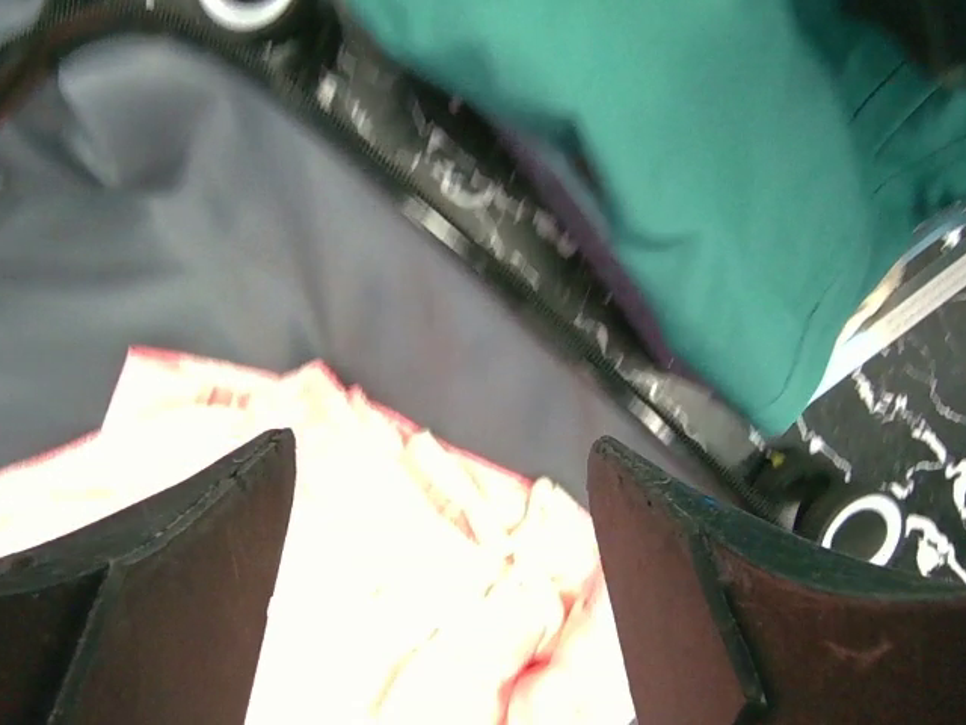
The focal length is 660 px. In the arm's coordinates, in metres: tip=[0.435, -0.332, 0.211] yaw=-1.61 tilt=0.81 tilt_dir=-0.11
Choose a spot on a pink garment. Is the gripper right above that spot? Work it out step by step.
Pink garment: pixel (394, 604)
Going straight down, the gripper lands at: (418, 385)
Gap right in the image ≈ -0.012 m
Gap up in the image ≈ -0.113 m
Image right, in the arm's axes = (cos(yaw), sin(yaw)) = (cos(-1.61), sin(-1.61)) = (-0.039, -0.999)
Image up, in the arm's axes = (-sin(yaw), cos(yaw)) = (0.999, -0.039)
Move = gap right × image right + gap up × image up = -0.012 × (-0.039, -0.999) + (-0.113) × (0.999, -0.039) = (-0.112, 0.016) m
Goal = tip + move = (0.435, -0.332) + (-0.112, 0.016) = (0.323, -0.316) m
Length of the move = √((-0.112)² + 0.016²) = 0.113 m
Lined up (within 0.02 m)? 0.113 ≥ 0.02, so no
